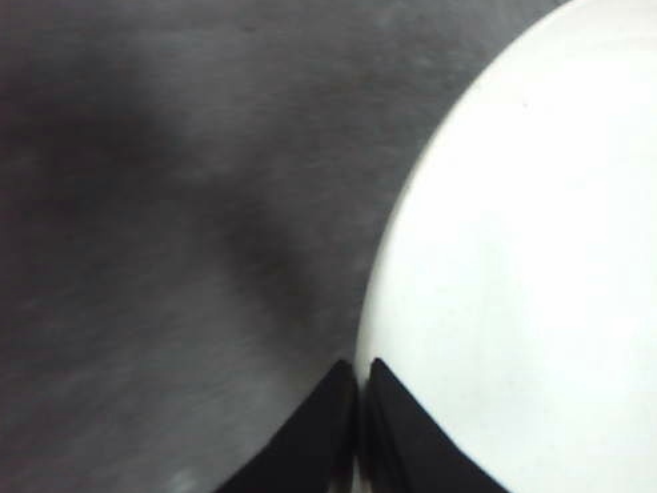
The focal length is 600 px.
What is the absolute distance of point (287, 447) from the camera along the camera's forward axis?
0.292ft

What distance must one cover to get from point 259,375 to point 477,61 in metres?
0.236

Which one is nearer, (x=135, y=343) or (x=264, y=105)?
(x=135, y=343)

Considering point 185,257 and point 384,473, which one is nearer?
point 384,473

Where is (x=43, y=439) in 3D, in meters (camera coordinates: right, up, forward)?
(-0.113, -0.076, 0.249)

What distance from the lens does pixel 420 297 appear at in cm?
13.8

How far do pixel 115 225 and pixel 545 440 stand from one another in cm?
20.6

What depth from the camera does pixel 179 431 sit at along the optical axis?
0.264 m

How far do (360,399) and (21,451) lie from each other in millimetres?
188

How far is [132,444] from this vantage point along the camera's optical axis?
0.258m

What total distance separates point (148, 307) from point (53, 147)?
3.34 inches

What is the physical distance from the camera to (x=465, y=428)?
0.473 feet

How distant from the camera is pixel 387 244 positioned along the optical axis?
0.419ft

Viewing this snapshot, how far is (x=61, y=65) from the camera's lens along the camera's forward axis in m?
0.293

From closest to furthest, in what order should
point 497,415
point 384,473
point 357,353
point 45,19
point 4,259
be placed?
point 384,473
point 357,353
point 497,415
point 4,259
point 45,19

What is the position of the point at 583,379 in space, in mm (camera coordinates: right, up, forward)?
(67, -35, 157)

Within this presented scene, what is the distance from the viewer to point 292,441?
0.090 meters

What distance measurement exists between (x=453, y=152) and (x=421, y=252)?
0.024 m

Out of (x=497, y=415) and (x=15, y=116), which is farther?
(x=15, y=116)

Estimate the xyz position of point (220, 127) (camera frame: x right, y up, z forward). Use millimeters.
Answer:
(-55, 61, 309)

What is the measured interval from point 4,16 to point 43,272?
0.411 ft

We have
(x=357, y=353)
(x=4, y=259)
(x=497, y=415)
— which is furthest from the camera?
(x=4, y=259)

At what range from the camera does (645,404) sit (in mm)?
165
